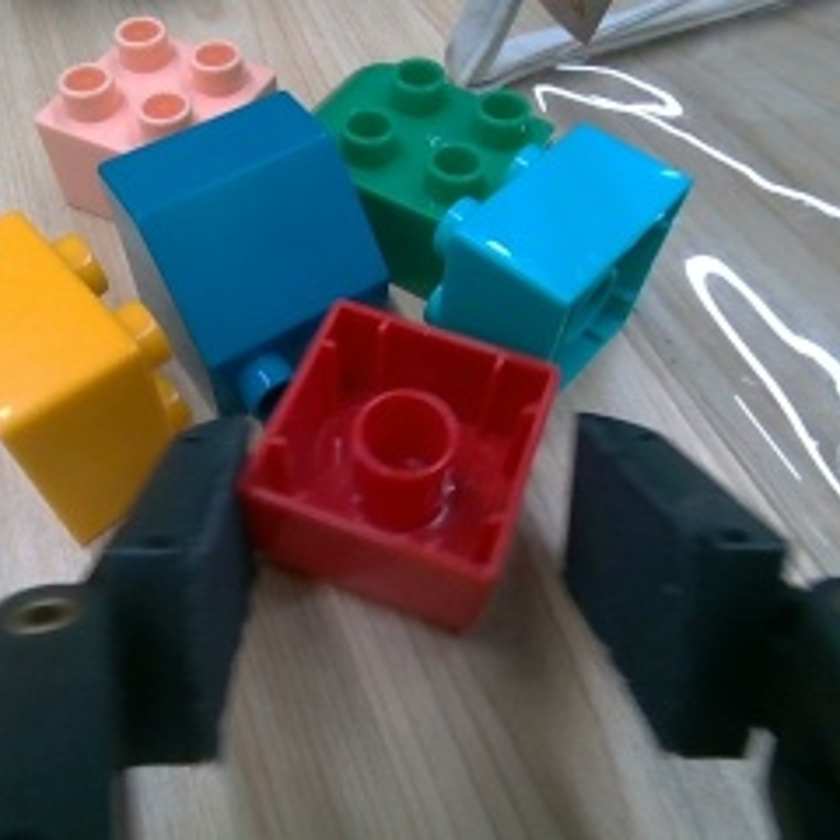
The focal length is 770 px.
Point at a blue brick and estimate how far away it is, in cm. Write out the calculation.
Position in the image: (239, 225)
Endpoints: (200, 125), (284, 329)
Apparent size = √((284 − 200)² + (329 − 125)²) = 221 px
Actual size ≈ 3.1 cm
Distance = focal length × actual size / apparent size = 770 × 3.1 / 221 = 10.8 cm
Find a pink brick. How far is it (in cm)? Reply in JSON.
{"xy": [152, 89], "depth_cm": 13.4}
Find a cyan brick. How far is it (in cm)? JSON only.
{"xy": [561, 225], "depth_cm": 10.1}
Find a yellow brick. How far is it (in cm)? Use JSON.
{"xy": [36, 358], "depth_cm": 9.0}
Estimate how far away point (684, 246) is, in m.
0.141
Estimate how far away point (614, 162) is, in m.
0.107
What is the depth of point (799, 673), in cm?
6.3
